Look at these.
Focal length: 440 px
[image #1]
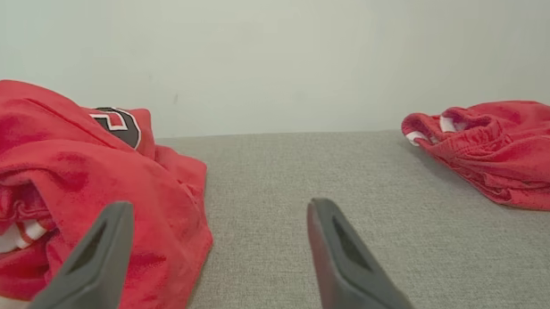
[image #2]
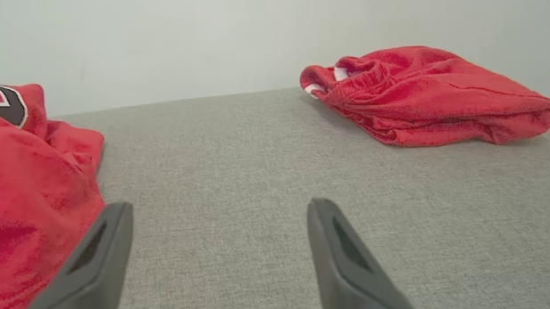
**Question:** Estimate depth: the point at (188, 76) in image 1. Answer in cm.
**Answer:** roughly 62.7cm

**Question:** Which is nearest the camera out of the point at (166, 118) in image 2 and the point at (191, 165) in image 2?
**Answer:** the point at (191, 165) in image 2

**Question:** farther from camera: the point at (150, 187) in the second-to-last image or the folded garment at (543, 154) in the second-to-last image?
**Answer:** the folded garment at (543, 154) in the second-to-last image

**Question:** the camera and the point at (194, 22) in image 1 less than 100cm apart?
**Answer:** yes

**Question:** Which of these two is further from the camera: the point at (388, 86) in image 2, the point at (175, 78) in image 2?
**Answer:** the point at (175, 78) in image 2

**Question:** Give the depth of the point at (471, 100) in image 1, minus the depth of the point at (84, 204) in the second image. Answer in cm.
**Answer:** 39.5cm

